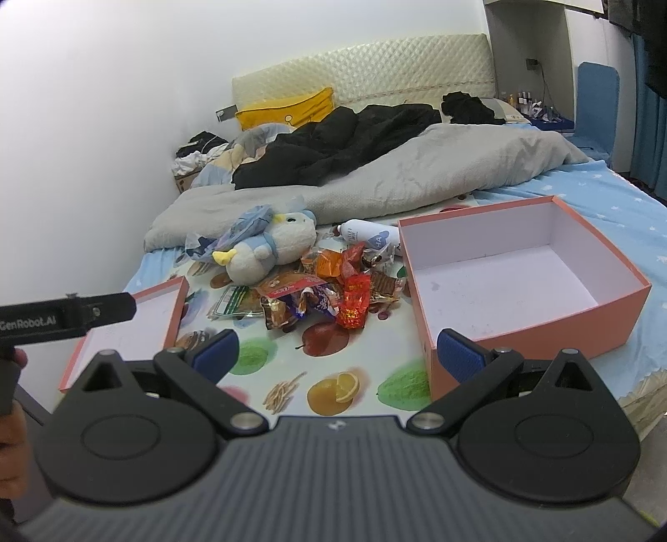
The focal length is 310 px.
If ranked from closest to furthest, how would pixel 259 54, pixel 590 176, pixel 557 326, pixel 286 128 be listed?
1. pixel 557 326
2. pixel 590 176
3. pixel 286 128
4. pixel 259 54

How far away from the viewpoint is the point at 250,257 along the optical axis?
63.3 cm

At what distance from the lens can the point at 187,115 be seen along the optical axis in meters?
2.01

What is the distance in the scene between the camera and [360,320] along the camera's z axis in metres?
0.51

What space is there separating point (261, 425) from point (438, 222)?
0.54 m

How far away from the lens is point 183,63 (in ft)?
5.79

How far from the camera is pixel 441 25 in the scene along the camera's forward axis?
5.193 ft

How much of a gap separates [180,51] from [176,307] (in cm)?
215.1

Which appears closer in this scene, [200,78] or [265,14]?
[265,14]

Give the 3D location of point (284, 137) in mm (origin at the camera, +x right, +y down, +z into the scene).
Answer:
(-193, -424, 1015)

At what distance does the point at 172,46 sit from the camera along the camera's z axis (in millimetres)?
1685

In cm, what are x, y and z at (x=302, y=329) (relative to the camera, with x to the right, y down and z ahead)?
(-6.6, 12.7, 54.0)

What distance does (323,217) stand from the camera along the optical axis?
811 mm

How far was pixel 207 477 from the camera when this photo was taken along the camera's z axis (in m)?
0.04

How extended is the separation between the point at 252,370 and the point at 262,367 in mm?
19

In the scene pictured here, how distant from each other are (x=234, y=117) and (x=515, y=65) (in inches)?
82.74

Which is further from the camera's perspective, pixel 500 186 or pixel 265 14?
pixel 265 14

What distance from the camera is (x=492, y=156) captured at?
750 mm

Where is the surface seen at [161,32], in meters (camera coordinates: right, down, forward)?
(-1.324, -1.678, 1.543)

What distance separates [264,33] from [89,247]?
174.3 centimetres

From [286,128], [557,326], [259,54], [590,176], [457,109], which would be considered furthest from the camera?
[259,54]

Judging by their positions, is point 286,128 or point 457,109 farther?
point 286,128

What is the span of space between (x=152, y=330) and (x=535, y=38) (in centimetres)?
263.9
